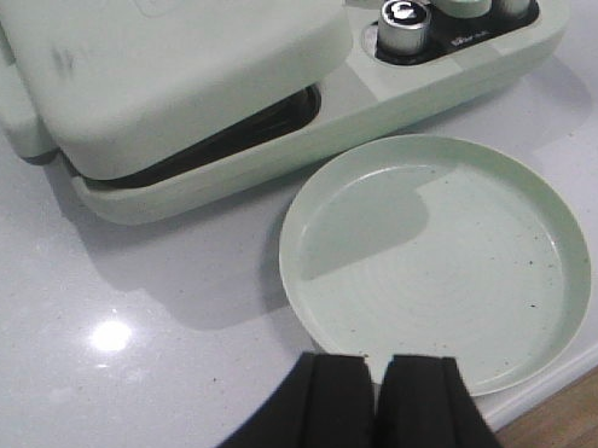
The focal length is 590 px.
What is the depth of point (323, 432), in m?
0.090
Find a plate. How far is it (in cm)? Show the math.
Pixel: (424, 244)
Opposite edges: (281, 243), (590, 282)
Size in the image = √((590 − 281)² + (282 − 243)²) = 311 px
Physical size ≈ 18.2 cm
Depth = focal length × physical size / size in the image = 590 × 18.2 / 311 = 34.5 cm
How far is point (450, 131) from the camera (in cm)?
43.1
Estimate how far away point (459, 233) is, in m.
0.376
